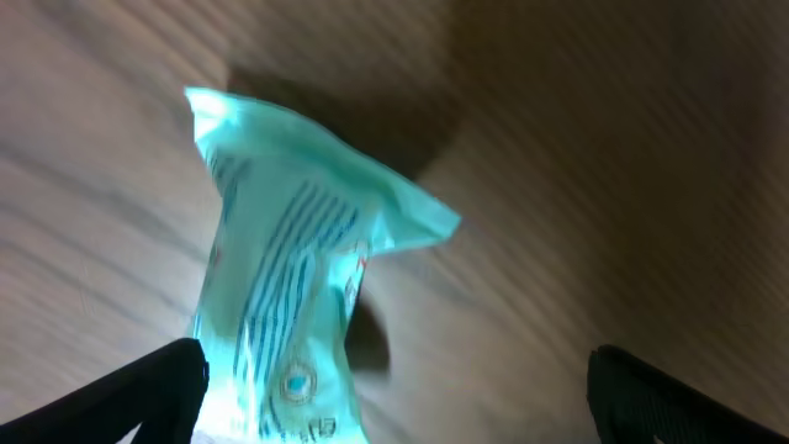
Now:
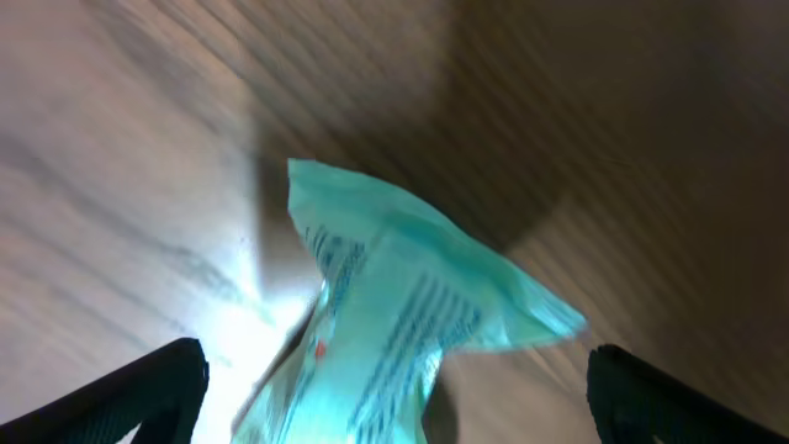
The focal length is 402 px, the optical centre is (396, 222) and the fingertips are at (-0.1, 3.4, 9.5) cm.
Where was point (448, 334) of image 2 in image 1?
[324, 231]
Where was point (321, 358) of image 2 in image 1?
[217, 264]
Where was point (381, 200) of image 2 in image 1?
[271, 123]
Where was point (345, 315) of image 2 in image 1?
[232, 219]
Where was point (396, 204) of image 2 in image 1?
[285, 126]
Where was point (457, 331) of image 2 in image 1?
[334, 230]
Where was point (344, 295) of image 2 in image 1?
[232, 203]
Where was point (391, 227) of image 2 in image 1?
[279, 145]
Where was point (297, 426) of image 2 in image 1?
[203, 329]
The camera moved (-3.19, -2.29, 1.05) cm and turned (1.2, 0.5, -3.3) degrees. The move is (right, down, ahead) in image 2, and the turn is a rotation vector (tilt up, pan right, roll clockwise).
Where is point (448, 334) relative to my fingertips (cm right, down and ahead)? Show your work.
Same point in image 1: (324, 231)
Lens distortion: small
Without the rotation = (324, 231) rotated by (-1.2, -0.5, 3.3) degrees = (320, 235)
Disparity in x = 320 - 448 = -128 px
Pixels from centre = 320 - 396 = -76 px
Depth = (focal length * move right - pixels from centre * move ahead) / disparity = (402 * (-3.19) - (-76) * 1.05) / (-128) = (-1282.38 - (-79.8)) / (-128) = -1202.58 / (-128) = 9.4 cm
Right of the camera = (x - centre x) * depth / focal length = (448 - 396) * 9.4 / 402 = 1.2 cm
Down from the camera = (y - centre y) * depth / focal length = (334 - 222) * 9.4 / 402 = 2.6 cm
From the fingertips = (right, down, depth) - fingertips = (1.2, 2.6, 9.4) - (-0.1, 3.4, 9.5) = (1.3, -0.8, -0.1) cm
Is that point where the fingertips would close? yes
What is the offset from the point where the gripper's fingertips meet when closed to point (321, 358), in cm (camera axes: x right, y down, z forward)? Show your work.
Same point in image 1: (217, 264)
Lens distortion: small
Without the rotation = (217, 264) rotated by (-1.2, -0.5, 3.3) degrees = (210, 262)
Disparity in x = 210 - 321 = -111 px
Pixels from centre = 210 - 396 = -186 px
Depth = (focal length * move right - pixels from centre * move ahead) / disparity = (402 * (-3.19) - (-186) * 1.05) / (-111) = (-1282.38 - (-195.3)) / (-111) = -1087.08 / (-111) = 9.8 cm
Right of the camera = (x - centre x) * depth / focal length = (321 - 396) * 9.8 / 402 = -1.8 cm
Down from the camera = (y - centre y) * depth / focal length = (358 - 222) * 9.8 / 402 = 3.3 cm
From the fingertips = (right, down, depth) - fingertips = (-1.8, 3.3, 9.8) - (-0.1, 3.4, 9.5) = (-1.7, -0.1, 0.3) cm
Is that point where the fingertips would close? yes
